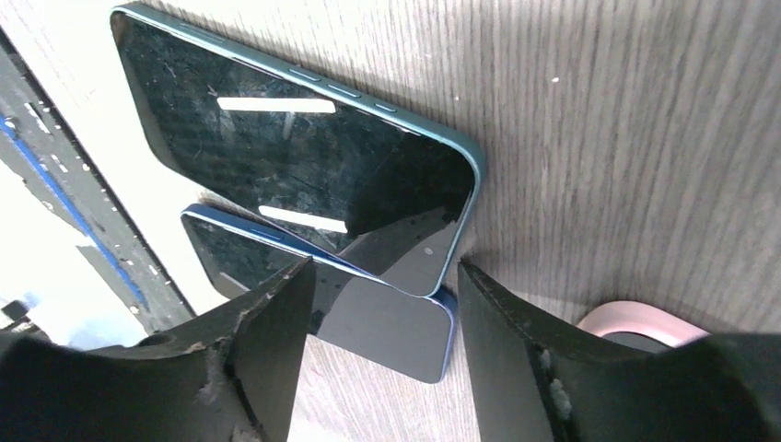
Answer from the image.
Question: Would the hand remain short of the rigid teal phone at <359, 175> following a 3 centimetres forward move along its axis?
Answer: No

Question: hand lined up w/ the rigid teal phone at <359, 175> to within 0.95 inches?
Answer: No

